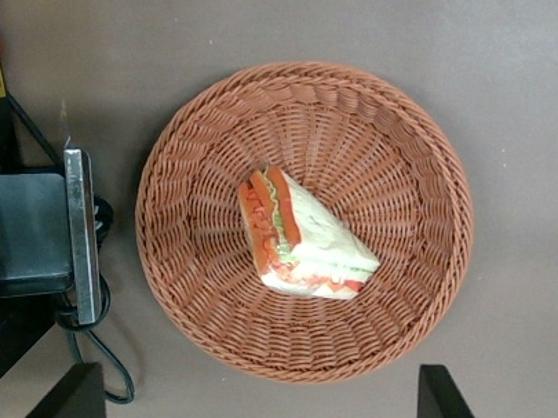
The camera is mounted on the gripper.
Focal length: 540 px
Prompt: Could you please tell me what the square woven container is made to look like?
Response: The woven container is actually round, and it has a brown wicker look.

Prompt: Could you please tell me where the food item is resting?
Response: Inside the wicker basket

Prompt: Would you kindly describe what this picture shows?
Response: A wrapped sandwich or a toy version of one lies in a round brown wicker basket on a plain grey surface, with some metal and black equipment and a cable at the left.

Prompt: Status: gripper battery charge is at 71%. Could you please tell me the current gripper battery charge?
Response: The gripper battery charge is at 71%.

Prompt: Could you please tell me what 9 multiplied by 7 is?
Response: 63

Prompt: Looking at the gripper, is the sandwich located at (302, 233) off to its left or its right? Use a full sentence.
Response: The sandwich located at (302, 233) is positioned to the gripper's right.

